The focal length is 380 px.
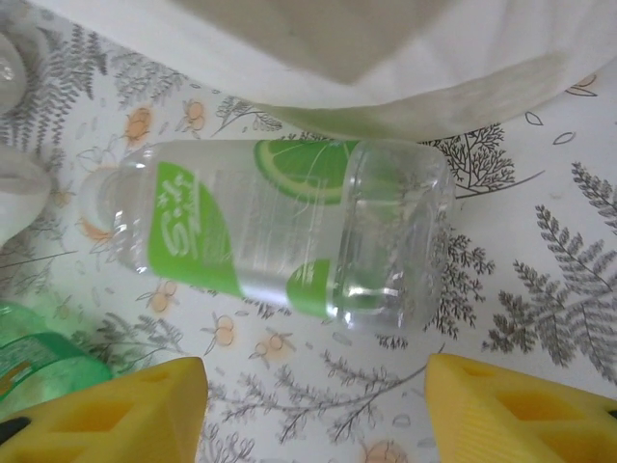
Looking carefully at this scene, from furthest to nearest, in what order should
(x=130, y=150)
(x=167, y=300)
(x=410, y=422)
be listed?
(x=130, y=150) > (x=167, y=300) > (x=410, y=422)

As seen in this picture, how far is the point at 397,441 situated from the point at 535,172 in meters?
0.115

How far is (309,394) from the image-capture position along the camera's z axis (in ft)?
0.544

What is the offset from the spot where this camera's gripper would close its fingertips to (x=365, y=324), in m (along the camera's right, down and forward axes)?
(0.014, -0.010, 0.011)

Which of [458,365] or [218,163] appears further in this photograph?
[218,163]

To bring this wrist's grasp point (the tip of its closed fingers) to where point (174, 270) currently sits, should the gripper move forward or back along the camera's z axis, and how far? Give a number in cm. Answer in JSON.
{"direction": "forward", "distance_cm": 3.6}

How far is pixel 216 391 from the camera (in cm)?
18.8

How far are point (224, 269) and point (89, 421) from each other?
56 millimetres

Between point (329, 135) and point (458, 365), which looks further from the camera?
point (329, 135)

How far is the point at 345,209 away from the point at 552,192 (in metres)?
0.080

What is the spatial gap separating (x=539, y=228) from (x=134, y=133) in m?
0.218

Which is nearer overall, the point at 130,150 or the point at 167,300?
the point at 167,300

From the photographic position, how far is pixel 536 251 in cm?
13.1

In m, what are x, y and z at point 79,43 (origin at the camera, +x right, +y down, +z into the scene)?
(-0.160, -0.129, 0.257)

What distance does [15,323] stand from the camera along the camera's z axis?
0.214m

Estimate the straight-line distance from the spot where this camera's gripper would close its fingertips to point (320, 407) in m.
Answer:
0.081

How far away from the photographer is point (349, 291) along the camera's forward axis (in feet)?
0.335

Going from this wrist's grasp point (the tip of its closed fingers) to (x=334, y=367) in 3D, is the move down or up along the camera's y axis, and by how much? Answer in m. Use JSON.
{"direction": "down", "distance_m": 0.023}

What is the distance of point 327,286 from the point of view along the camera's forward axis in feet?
0.339

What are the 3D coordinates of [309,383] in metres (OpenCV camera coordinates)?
(-0.001, 0.067, 0.166)

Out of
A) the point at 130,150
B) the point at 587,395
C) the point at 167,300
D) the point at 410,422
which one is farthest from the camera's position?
the point at 130,150

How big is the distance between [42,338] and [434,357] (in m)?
0.212

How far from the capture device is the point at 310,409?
0.542ft

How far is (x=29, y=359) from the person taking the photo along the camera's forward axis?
18.7cm

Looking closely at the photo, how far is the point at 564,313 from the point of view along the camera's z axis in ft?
0.414

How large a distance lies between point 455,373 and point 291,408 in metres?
0.111

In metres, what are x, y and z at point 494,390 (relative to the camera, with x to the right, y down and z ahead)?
(0.035, 0.030, 0.071)
